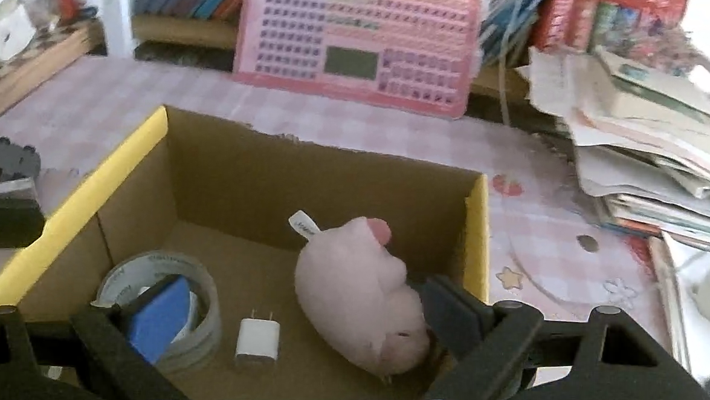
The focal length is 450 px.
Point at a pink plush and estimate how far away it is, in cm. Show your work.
Location: (354, 293)
Opposite edges: (312, 323), (405, 283)
Size in the image = √((405 − 312)² + (323 − 283)²) = 101 px
Physical size ≈ 6.6 cm
Distance from the camera = focal length × physical size / size in the image = 450 × 6.6 / 101 = 29.4 cm
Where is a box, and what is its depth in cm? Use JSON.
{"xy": [209, 189], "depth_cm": 35.7}
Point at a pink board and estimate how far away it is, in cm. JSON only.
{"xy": [341, 17], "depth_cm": 56.9}
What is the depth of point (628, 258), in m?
0.381
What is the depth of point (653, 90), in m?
0.415
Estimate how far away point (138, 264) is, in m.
0.299
